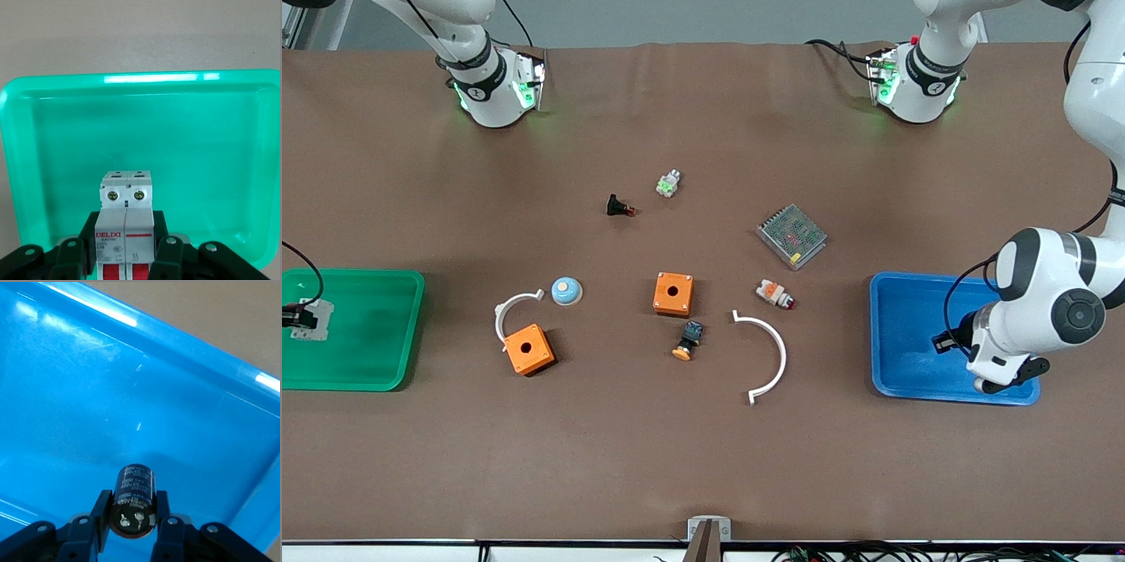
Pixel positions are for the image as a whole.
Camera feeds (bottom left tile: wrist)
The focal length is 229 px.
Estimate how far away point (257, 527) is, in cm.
21.2
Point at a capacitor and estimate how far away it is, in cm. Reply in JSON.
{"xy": [133, 500], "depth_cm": 13.3}
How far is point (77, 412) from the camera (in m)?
0.206
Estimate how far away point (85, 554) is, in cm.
8.5
